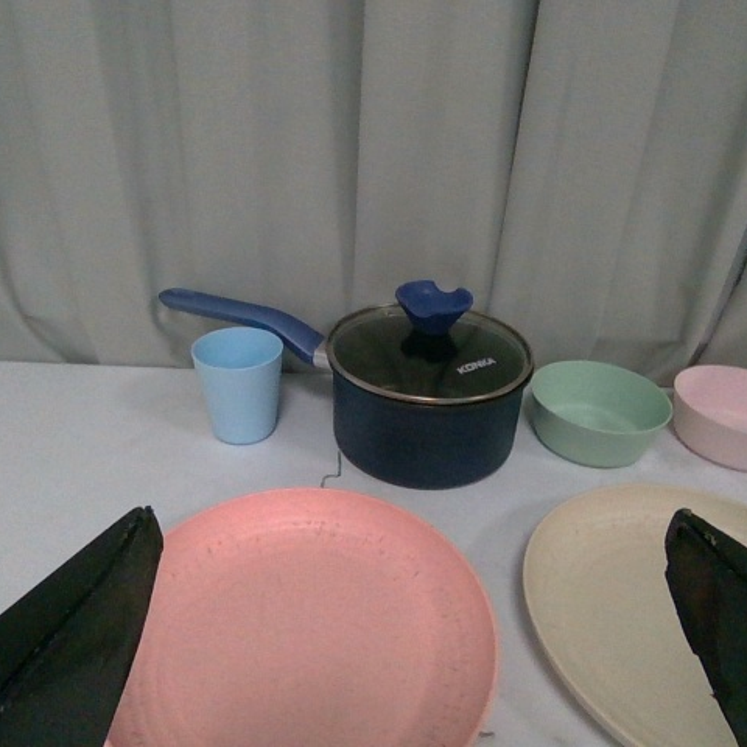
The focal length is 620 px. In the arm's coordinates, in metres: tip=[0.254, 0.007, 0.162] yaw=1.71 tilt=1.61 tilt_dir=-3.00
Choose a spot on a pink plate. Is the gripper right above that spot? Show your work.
Pink plate: at (315, 615)
Where the gripper would land: below the picture
Error right in the picture ≈ -0.017 m
Error up in the picture ≈ 0.200 m
Picture right, in the arm's axes = (cos(yaw), sin(yaw)) = (cos(1.71), sin(1.71)) = (-0.139, 0.990)
Picture up, in the arm's axes = (-sin(yaw), cos(yaw)) = (-0.990, -0.139)
Move = error right * picture right + error up * picture up = -0.017 * (-0.139, 0.990) + 0.200 * (-0.990, -0.139) = (-0.196, -0.045) m
Goal = tip + move = (0.254, 0.007) + (-0.196, -0.045) = (0.058, -0.038) m
Length of the move = sqrt((-0.196)^2 + (-0.045)^2) = 0.201 m
Lined up (within 0.02 m)? 0.201 >= 0.02, so no
